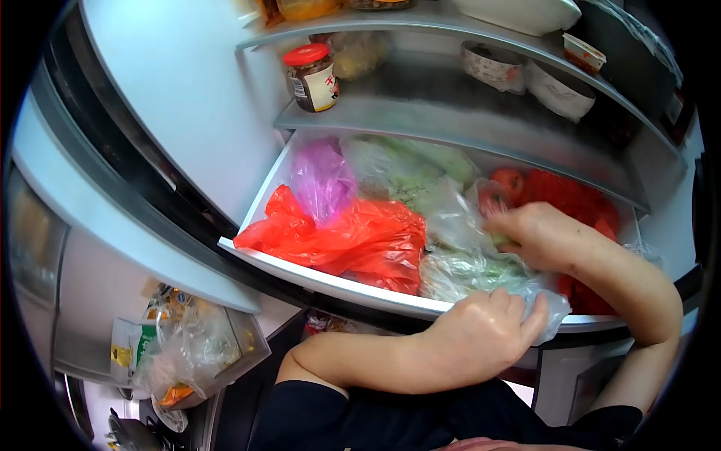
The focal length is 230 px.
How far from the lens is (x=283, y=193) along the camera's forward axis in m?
0.268

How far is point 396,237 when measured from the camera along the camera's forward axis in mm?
254

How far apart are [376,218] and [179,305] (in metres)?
0.297

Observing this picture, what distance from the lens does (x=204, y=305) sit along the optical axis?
0.262 metres

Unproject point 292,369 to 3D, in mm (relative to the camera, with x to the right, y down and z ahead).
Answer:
(-86, 206, 241)

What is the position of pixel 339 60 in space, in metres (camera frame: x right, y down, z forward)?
(-0.032, -0.253, 0.326)

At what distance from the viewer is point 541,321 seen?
128mm

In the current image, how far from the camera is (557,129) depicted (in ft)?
0.873

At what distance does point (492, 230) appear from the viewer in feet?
0.830

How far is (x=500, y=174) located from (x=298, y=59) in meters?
0.378

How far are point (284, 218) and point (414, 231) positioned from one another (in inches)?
5.90

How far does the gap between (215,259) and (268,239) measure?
0.121m

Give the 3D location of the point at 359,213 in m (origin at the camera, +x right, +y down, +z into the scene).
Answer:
(0.001, 0.002, 0.245)

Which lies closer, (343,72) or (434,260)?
(434,260)

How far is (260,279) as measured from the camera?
0.382m

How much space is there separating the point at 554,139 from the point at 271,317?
715mm

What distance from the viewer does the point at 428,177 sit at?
1.028ft

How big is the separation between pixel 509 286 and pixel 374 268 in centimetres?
15.7

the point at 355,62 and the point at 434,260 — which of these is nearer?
the point at 434,260

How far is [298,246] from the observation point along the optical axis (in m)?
0.241
